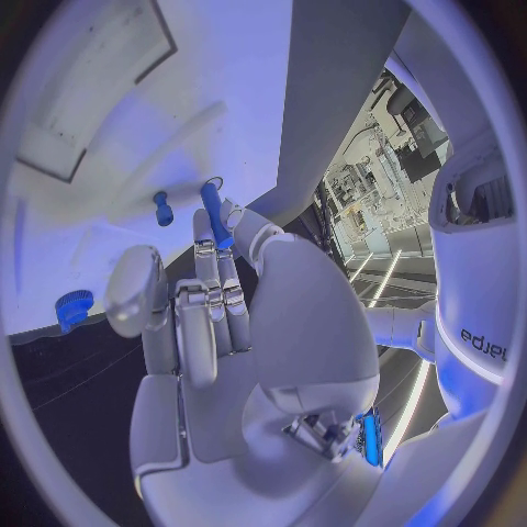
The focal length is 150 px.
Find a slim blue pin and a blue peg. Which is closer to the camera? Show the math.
Slim blue pin: pixel (214, 214), depth ≈ 12.6 cm
Blue peg: pixel (163, 208), depth ≈ 9.7 cm
Depths: 9.7 < 12.6
Answer: blue peg
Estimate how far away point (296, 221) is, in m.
0.69
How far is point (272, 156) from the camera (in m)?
0.16
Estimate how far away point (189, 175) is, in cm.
10.7
